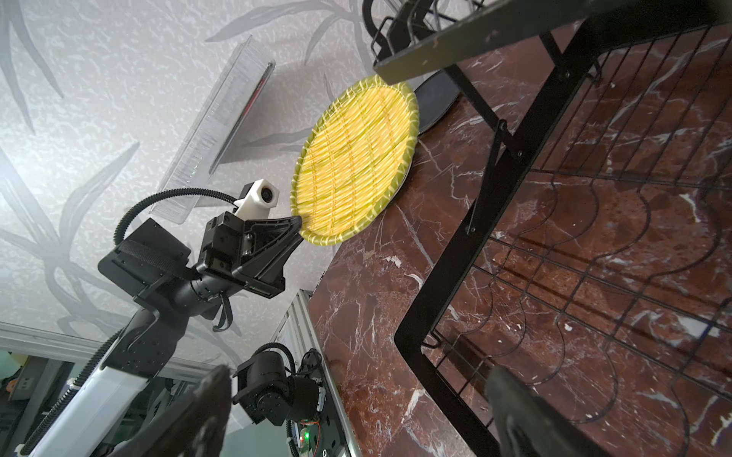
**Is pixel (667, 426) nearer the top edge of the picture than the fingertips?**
no

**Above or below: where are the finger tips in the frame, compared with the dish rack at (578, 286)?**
below

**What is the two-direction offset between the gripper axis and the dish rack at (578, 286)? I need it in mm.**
right by 195, then down by 56

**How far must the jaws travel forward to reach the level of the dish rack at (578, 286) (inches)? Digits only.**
4.8

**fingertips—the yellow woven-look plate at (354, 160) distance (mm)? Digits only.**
213

